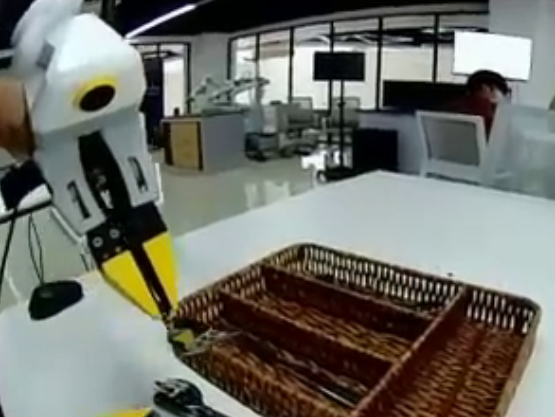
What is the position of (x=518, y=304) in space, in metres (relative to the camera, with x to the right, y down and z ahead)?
(0.270, 0.109, 0.385)

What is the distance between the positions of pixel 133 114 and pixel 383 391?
280 mm

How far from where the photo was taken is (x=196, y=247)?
74.5 cm

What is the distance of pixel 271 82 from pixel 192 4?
1843mm

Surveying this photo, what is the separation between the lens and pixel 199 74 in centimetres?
650.2

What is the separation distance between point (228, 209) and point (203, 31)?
4.01 meters

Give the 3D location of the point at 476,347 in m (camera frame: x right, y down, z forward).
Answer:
(0.213, 0.154, 0.378)

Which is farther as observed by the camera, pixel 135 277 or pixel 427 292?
pixel 427 292

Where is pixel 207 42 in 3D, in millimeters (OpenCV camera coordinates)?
(-1325, -2801, 6401)

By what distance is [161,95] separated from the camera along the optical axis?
644.4 cm

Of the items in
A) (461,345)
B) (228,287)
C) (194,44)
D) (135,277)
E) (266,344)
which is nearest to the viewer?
(135,277)

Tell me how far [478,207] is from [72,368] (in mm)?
912

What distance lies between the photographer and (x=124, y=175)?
238 millimetres

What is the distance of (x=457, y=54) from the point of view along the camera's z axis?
290.5cm

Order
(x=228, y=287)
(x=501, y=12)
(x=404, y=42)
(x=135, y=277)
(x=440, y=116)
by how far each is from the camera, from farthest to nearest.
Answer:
(x=404, y=42)
(x=501, y=12)
(x=440, y=116)
(x=228, y=287)
(x=135, y=277)

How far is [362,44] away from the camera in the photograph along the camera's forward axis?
224.45 inches

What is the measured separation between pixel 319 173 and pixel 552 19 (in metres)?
3.76

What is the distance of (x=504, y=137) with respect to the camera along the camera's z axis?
3.870ft

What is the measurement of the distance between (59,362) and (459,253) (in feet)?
2.12

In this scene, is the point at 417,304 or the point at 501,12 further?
the point at 501,12

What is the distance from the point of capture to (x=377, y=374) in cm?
33.5

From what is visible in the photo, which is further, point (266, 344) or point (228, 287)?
point (228, 287)

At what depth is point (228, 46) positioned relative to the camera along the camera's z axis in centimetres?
641.5
